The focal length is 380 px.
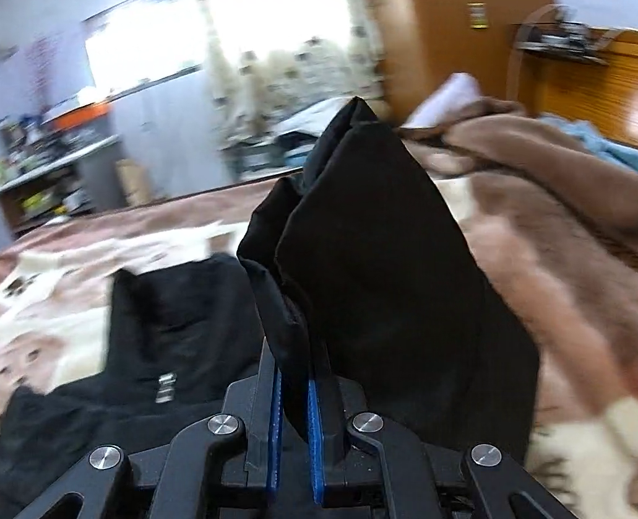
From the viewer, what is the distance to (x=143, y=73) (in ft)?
5.85

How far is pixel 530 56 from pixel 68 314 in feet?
5.08

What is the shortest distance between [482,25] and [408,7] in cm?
25.6

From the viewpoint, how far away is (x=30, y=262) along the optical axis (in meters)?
0.97

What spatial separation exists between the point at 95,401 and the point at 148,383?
82mm

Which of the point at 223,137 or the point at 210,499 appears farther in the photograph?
the point at 223,137

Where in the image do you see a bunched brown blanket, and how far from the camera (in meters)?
(572, 184), 0.478 meters

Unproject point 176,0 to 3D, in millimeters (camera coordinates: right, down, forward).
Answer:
(-740, -1400, 1602)

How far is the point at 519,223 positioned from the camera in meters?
0.55

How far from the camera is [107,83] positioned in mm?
1768

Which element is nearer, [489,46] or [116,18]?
[489,46]

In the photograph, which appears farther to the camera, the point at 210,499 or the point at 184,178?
the point at 184,178

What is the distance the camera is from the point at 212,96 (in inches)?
68.55

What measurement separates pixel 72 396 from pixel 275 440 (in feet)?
1.65

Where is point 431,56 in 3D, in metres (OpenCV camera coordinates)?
(0.369, -0.643, 1.055)

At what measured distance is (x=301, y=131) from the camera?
1.70 meters

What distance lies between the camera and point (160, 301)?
0.59m

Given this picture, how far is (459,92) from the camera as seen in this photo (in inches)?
39.85
